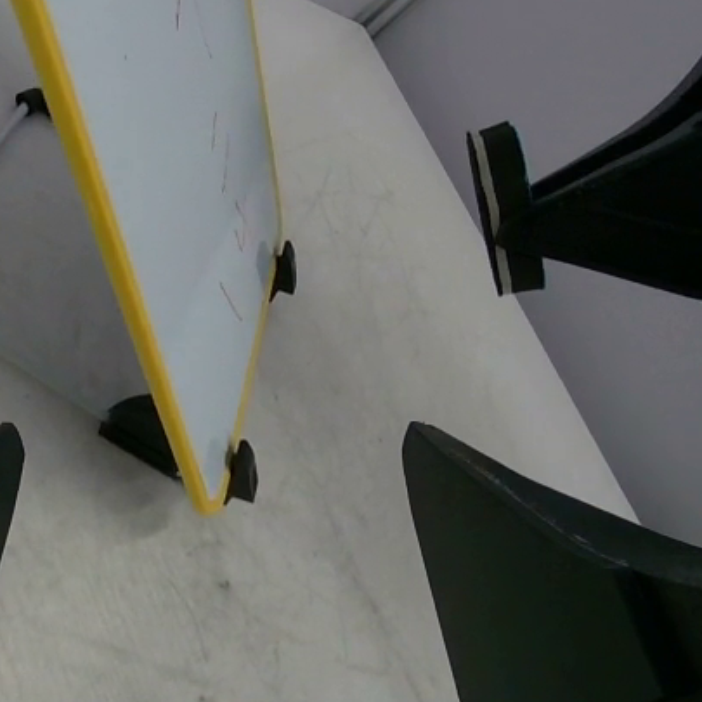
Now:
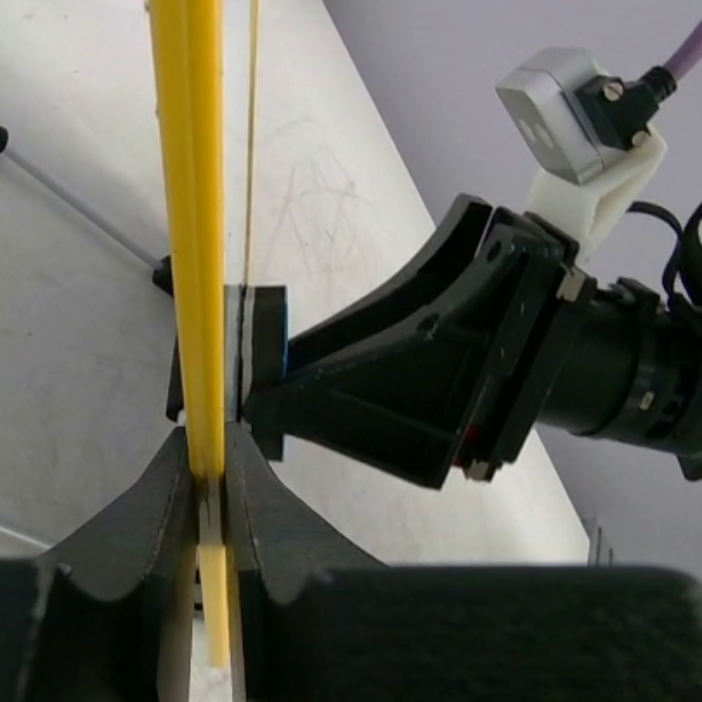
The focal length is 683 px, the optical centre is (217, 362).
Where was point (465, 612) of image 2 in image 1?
on the gripper
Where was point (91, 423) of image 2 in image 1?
[111, 319]
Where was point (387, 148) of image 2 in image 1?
[434, 170]
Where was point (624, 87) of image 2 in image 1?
moved
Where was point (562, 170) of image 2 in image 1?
moved
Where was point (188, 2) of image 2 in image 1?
moved
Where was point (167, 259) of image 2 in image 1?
hidden
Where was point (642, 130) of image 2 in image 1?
moved
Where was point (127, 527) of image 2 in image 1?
on the gripper
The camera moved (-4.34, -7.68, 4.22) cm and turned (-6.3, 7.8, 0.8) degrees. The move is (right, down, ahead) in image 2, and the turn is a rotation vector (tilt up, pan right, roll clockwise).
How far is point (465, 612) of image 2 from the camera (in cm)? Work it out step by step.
In image 1: it moves with the camera, so can't triangulate
Estimated depth ≈ 3.2 cm
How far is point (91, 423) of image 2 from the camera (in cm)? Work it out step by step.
In image 1: (111, 319)
Lens distortion: small
Without the rotation = (111, 319) rotated by (6.3, -7.8, -0.8) degrees = (10, 242)
Parallax in y = 242 − 423 = -181 px
Pixels from centre = 242 − 362 = -120 px
Depth = (focal length × move down − pixels from centre × move ahead) ÷ parallax = (683 × (-7.68) − (-120) × 4.22) ÷ (-181) = (-5245.44 − (-506.4)) ÷ (-181) = -4739.04 ÷ (-181) = 26.2 cm
